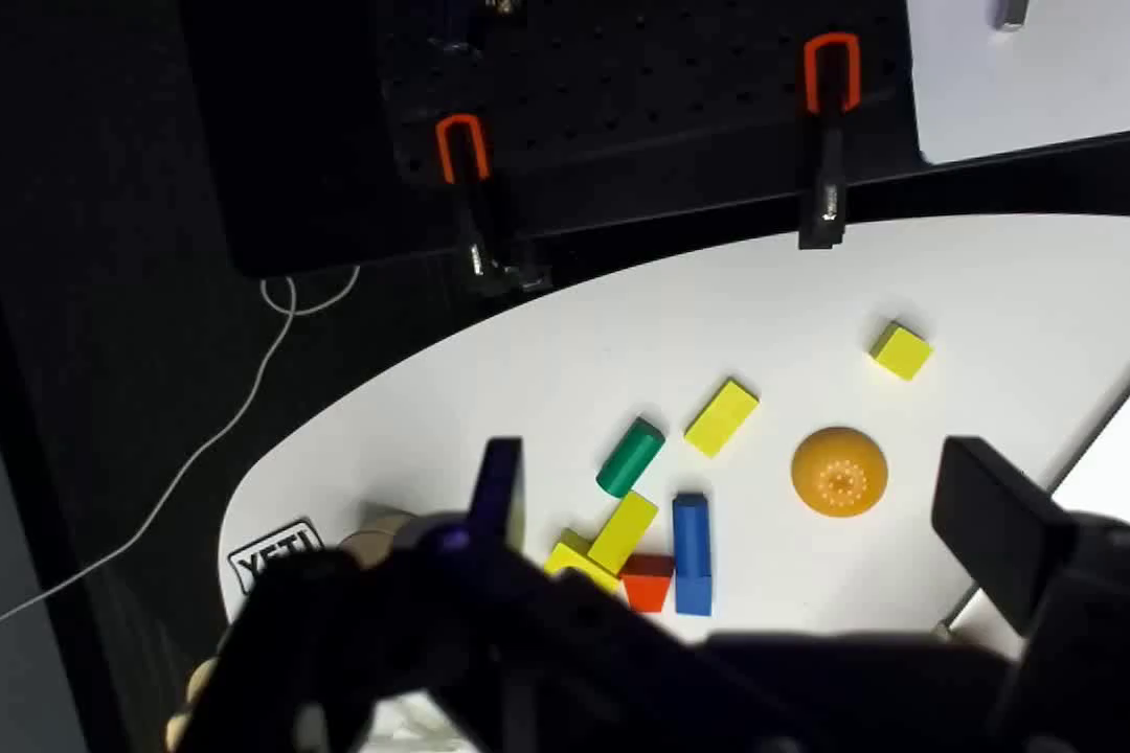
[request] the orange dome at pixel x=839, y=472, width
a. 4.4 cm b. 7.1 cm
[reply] b. 7.1 cm
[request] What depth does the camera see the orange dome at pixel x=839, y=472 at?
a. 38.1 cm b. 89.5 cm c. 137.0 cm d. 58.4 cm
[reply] d. 58.4 cm
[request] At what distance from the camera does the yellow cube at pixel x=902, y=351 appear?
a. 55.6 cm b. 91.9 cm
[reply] a. 55.6 cm
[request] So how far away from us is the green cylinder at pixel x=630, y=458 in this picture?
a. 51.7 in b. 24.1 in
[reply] b. 24.1 in
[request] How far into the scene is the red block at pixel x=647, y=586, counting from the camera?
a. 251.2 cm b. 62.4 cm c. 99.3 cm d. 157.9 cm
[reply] b. 62.4 cm
